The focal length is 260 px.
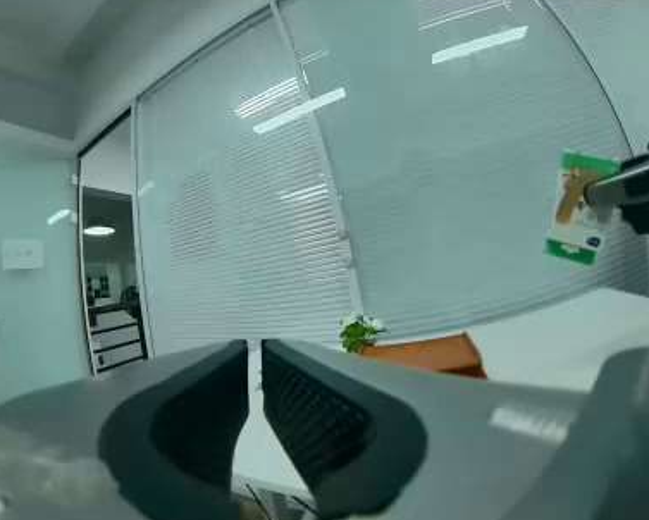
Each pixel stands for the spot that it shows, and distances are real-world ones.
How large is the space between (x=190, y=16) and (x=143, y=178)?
1.06 m

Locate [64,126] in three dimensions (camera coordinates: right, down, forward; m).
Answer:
(-2.125, -1.053, 1.253)

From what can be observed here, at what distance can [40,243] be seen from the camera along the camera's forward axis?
1159mm

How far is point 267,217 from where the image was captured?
98.0 centimetres

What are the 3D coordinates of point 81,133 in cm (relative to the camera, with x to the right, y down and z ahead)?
(-191.4, -96.8, 131.1)

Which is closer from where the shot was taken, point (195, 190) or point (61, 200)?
point (195, 190)

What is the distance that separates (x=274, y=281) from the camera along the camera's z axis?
992 mm

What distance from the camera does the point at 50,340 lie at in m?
1.23

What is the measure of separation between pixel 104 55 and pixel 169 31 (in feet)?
3.10

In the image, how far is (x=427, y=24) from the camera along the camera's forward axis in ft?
2.40

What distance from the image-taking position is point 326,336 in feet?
3.13

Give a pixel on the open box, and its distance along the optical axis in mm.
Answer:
(432,357), 550 mm

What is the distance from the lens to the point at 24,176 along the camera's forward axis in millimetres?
996

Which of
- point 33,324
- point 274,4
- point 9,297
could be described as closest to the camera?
point 274,4

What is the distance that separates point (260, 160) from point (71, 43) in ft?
7.43

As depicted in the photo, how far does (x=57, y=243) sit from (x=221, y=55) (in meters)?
1.83

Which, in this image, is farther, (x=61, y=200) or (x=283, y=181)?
(x=61, y=200)

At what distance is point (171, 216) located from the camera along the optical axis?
1.12m

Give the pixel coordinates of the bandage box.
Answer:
(574, 209)
